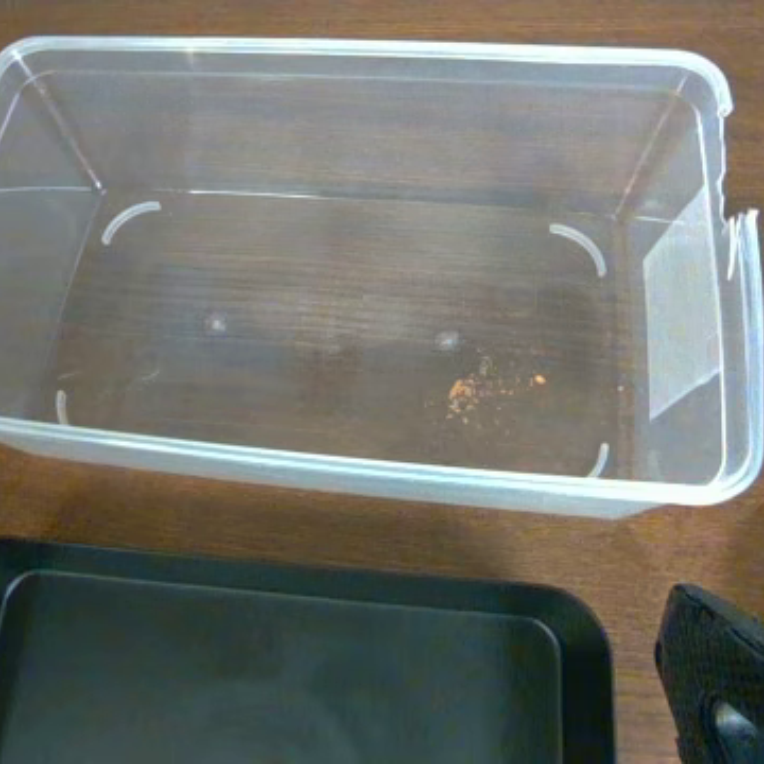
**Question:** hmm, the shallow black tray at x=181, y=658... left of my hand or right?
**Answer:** Left

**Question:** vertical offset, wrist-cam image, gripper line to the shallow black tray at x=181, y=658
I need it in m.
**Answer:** Down: 0.17 meters

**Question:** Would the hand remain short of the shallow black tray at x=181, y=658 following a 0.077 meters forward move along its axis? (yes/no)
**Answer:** Yes

